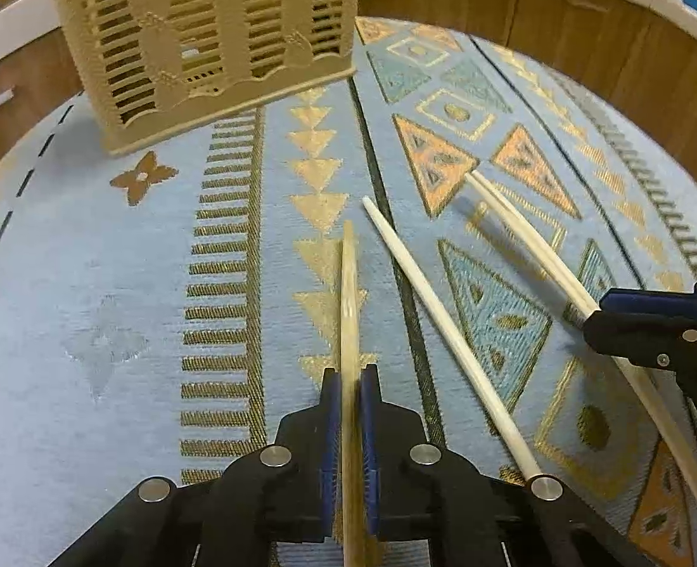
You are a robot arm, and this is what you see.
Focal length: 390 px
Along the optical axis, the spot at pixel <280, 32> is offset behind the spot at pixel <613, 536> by 0.153 m.
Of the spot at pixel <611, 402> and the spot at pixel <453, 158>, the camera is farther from the spot at pixel <453, 158>.
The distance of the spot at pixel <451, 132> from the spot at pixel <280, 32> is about 0.123 m.
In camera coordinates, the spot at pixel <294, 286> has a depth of 0.158 m.
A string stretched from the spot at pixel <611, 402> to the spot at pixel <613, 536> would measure 0.107 m.
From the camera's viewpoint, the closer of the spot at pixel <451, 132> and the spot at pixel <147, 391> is the spot at pixel <147, 391>.
